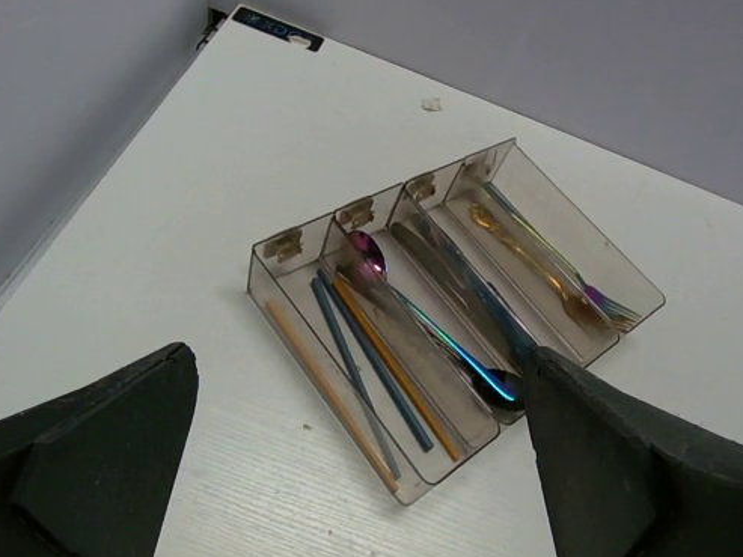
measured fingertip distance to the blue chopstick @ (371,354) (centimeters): 36
